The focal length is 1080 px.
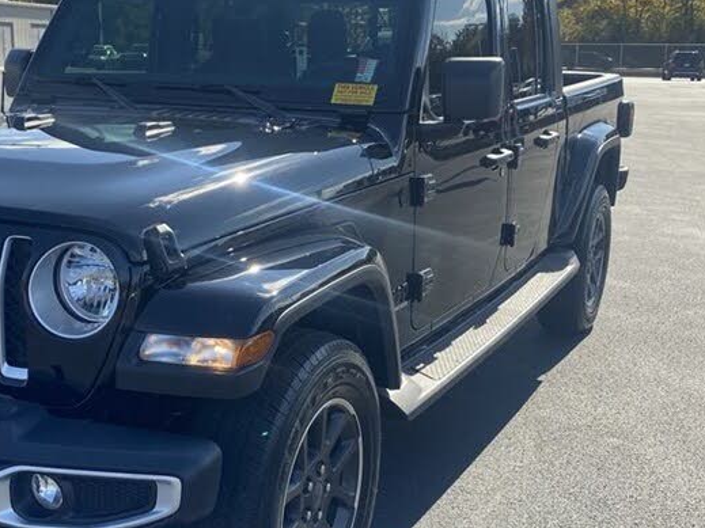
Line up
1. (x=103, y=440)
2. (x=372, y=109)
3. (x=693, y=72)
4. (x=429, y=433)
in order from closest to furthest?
(x=103, y=440) → (x=372, y=109) → (x=429, y=433) → (x=693, y=72)

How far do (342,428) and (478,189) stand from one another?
66.0 inches

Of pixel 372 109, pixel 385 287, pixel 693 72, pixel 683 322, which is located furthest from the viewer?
pixel 693 72

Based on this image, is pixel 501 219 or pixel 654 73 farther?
pixel 654 73

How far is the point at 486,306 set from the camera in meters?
4.92

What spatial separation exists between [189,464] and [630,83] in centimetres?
5100

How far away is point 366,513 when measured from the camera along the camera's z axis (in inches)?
133

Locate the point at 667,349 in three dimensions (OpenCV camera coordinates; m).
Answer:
(1.82, 0.50, 6.43)

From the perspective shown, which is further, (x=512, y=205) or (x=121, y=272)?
(x=512, y=205)

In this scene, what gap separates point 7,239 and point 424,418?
2.85m

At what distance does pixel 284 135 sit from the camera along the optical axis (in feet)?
12.1

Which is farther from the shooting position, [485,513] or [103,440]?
[485,513]

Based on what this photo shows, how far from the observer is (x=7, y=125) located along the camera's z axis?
3807mm

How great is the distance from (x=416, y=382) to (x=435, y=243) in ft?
1.98

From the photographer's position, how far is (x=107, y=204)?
271 centimetres

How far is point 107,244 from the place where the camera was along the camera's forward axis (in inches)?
103

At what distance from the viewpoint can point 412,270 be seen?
3.93 metres

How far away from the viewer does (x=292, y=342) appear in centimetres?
297

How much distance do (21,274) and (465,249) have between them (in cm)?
225

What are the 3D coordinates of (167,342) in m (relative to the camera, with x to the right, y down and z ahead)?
(-0.44, 0.19, 2.55)

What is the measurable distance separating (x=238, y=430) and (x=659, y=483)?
238cm

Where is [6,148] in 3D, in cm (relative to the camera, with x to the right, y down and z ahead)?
(-106, -35, 323)

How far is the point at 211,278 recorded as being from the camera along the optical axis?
2758 millimetres
